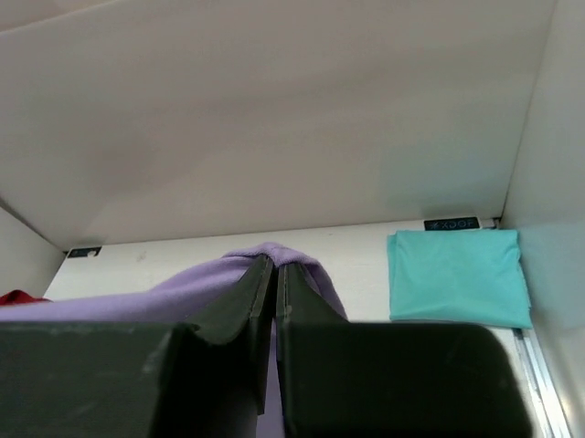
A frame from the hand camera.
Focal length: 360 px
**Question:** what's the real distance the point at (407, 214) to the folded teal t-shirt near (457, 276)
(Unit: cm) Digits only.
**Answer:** 19.1

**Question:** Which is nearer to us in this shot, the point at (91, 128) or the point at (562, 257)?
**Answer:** point at (562, 257)

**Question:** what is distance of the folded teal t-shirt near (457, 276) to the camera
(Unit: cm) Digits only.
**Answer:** 66.0

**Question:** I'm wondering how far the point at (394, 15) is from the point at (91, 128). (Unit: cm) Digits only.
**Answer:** 56.5

